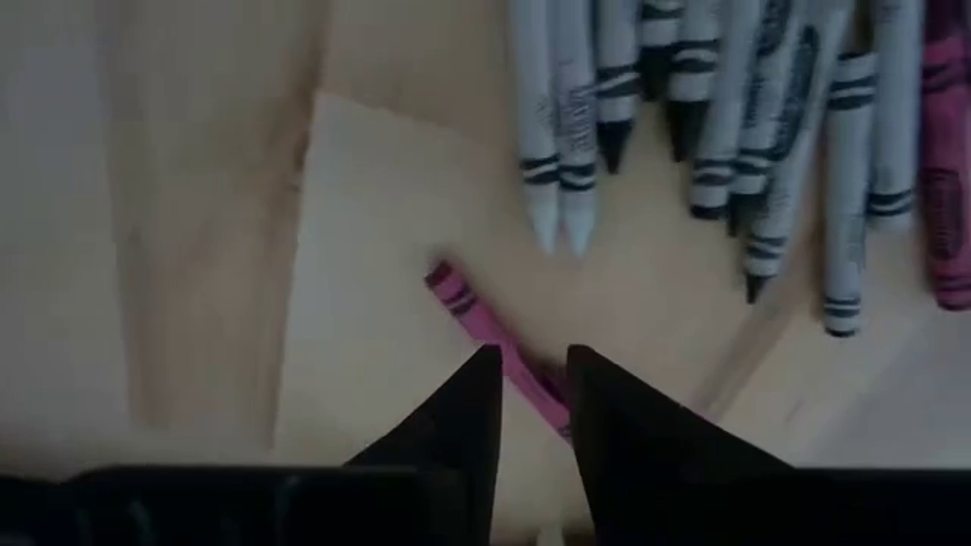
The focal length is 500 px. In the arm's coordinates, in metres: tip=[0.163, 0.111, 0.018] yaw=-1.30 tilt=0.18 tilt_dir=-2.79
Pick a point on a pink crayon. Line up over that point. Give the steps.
Pink crayon: at (449, 287)
Where the gripper would land: (526, 280)
Gap right in the picture ≈ -0.021 m
Gap up in the picture ≈ 0.001 m
Picture right, in the arm's axes = (cos(yaw), sin(yaw)) = (cos(-1.30), sin(-1.30)) = (0.267, -0.964)
Picture up, in the arm's axes = (-sin(yaw), cos(yaw)) = (0.964, 0.267)
Move = gap right × picture right + gap up × picture up = -0.021 × (0.267, -0.964) + 0.001 × (0.964, 0.267) = (-0.005, 0.021) m
Target = tip + move = (0.163, 0.111) + (-0.005, 0.021) = (0.158, 0.132) m
Distance to move = √((-0.005)² + 0.021²) = 0.022 m
Lined up to begin with (within 0.02 m)? 0.022 ≥ 0.02, so no
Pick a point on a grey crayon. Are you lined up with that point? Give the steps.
Grey crayon: at (821, 40)
Where the gripper would land: (526, 280)
Gap right in the picture ≈ 0.058 m
Gap up in the picture ≈ 0.063 m
Picture right, in the arm's axes = (cos(yaw), sin(yaw)) = (cos(-1.30), sin(-1.30)) = (0.267, -0.964)
Picture up, in the arm's axes = (-sin(yaw), cos(yaw)) = (0.964, 0.267)
Move = gap right × picture right + gap up × picture up = 0.058 × (0.267, -0.964) + 0.063 × (0.964, 0.267) = (0.076, -0.039) m
Target = tip + move = (0.163, 0.111) + (0.076, -0.039) = (0.239, 0.072) m
Distance to move = √(0.076² + (-0.039)²) = 0.085 m
Lined up (within 0.02 m)? 0.085 ≥ 0.02, so no
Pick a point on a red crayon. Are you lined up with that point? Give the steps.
Red crayon: at (945, 91)
Where the gripper would land: (526, 280)
Gap right in the picture ≈ 0.090 m
Gap up in the picture ≈ 0.052 m
Picture right, in the arm's axes = (cos(yaw), sin(yaw)) = (cos(-1.30), sin(-1.30)) = (0.267, -0.964)
Picture up, in the arm's axes = (-sin(yaw), cos(yaw)) = (0.964, 0.267)
Move = gap right × picture right + gap up × picture up = 0.090 × (0.267, -0.964) + 0.052 × (0.964, 0.267) = (0.074, -0.073) m
Target = tip + move = (0.163, 0.111) + (0.074, -0.073) = (0.237, 0.038) m
Distance to move = √(0.074² + (-0.073)²) = 0.104 m
Lined up (within 0.02 m)? 0.104 ≥ 0.02, so no
